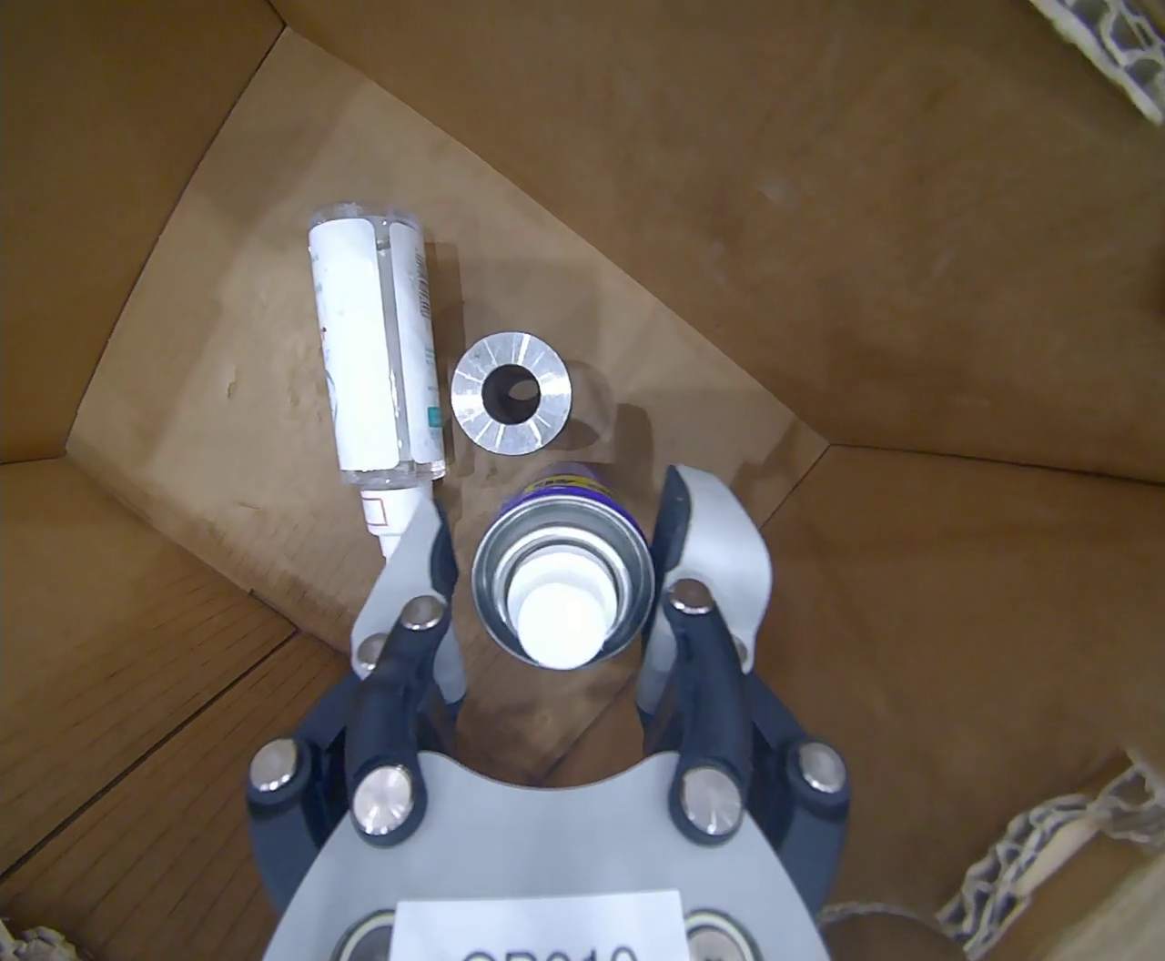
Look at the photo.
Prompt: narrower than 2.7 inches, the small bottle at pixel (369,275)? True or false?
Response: true

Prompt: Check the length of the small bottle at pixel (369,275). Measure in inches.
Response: 3.8

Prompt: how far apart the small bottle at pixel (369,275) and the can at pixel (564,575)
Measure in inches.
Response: 5.0

